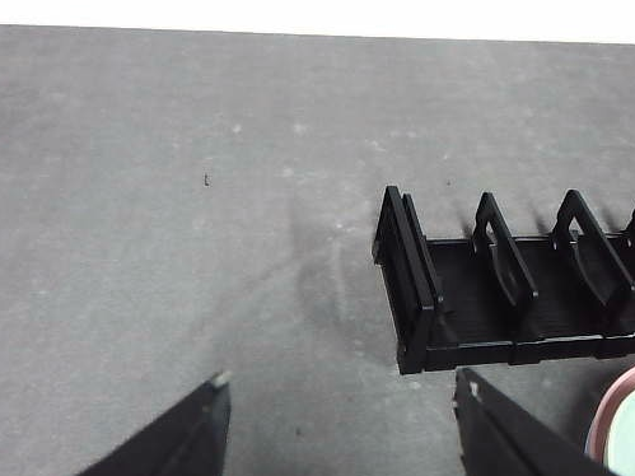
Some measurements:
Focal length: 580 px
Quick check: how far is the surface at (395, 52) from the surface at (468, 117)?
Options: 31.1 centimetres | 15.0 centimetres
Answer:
15.0 centimetres
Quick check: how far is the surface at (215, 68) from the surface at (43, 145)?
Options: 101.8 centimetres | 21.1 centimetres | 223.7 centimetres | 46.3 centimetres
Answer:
21.1 centimetres
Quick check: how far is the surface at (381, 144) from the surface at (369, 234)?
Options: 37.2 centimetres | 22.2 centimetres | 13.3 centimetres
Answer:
13.3 centimetres
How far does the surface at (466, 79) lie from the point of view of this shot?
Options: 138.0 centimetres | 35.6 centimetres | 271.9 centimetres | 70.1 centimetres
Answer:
70.1 centimetres
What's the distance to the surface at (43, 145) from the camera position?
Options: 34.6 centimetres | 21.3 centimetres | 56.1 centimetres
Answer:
56.1 centimetres
